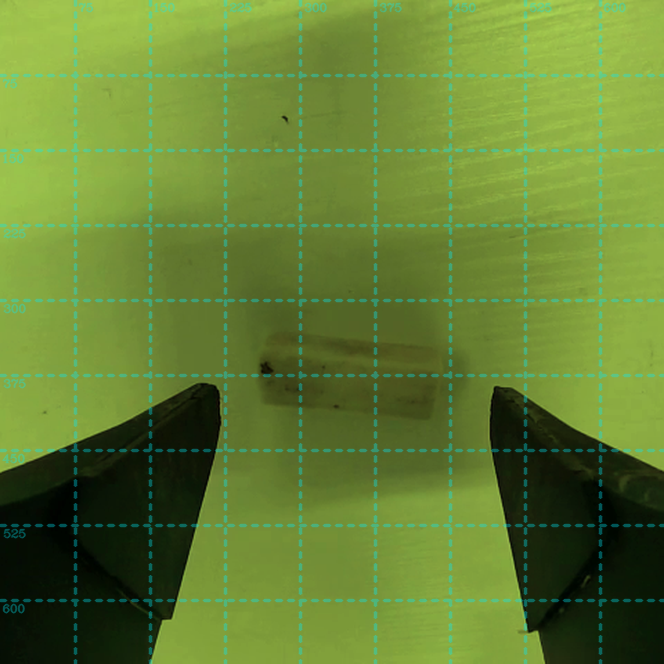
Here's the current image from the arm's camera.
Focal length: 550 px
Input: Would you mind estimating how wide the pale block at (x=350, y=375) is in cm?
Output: 2.1 cm
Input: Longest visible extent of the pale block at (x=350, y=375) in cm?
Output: 5.3 cm
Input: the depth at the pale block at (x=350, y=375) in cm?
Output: 16.0 cm
